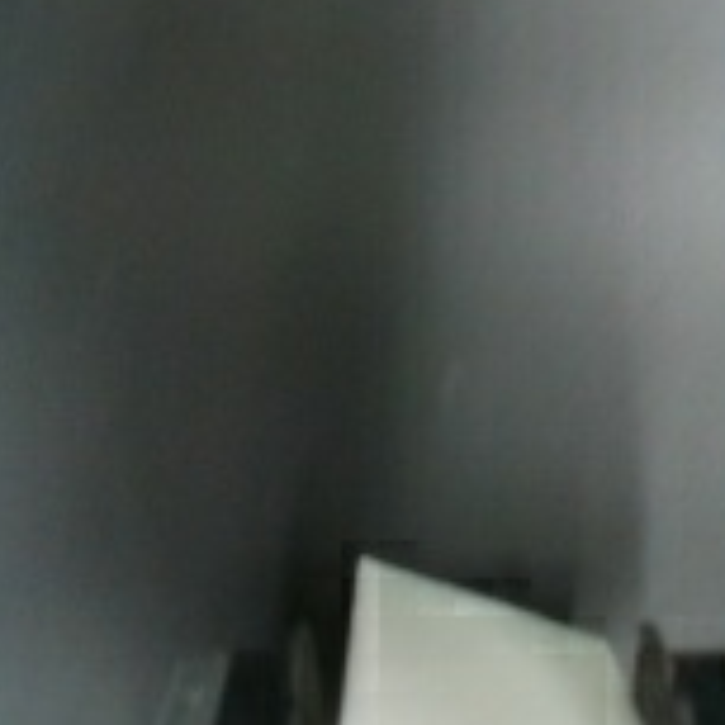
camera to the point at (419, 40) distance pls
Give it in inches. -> 3.3 inches.
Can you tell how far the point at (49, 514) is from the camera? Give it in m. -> 0.087 meters.
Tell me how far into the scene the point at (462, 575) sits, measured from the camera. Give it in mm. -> 90 millimeters.
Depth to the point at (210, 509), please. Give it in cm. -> 8.8 centimeters.
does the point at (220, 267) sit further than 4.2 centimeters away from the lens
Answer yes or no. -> Yes.
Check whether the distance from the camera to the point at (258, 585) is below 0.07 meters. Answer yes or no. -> No.
